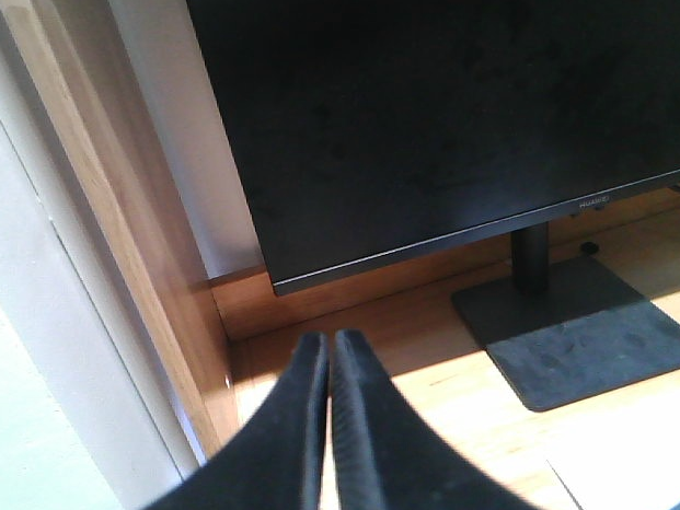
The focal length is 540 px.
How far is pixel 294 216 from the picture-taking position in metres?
0.383

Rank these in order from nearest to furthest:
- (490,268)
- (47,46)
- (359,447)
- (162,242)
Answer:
(359,447) < (47,46) < (162,242) < (490,268)

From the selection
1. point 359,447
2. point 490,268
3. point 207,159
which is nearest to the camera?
point 359,447

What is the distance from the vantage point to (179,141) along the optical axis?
20.28 inches

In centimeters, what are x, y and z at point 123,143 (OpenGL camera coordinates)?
(-13.7, 7.1, -33.9)

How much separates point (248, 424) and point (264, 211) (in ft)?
0.996

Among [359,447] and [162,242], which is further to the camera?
[162,242]

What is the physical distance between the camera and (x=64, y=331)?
1.183 feet

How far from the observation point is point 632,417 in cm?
42.0

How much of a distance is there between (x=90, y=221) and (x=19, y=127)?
0.093 meters

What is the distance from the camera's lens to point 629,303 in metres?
0.528

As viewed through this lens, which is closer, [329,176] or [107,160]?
[107,160]

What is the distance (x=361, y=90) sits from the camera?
13.85 inches

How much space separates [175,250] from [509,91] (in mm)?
275

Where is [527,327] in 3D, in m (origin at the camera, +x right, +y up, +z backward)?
(0.181, -0.070, -0.535)

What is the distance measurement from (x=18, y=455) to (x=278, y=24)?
31.4 centimetres

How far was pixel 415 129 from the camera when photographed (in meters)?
0.372

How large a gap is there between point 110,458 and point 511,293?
408 millimetres

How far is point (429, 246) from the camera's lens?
41.3cm

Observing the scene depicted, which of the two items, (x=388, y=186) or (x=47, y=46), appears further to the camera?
(x=388, y=186)

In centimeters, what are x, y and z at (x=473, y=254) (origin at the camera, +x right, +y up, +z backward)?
(15.3, 0.1, -62.6)

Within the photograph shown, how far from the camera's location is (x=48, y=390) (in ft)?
1.073

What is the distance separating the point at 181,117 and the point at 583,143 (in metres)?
0.348
